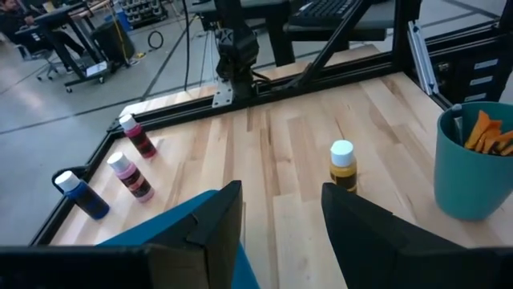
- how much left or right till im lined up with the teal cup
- Right by 19.8 cm.
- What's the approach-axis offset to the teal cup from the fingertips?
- 13.0 cm.
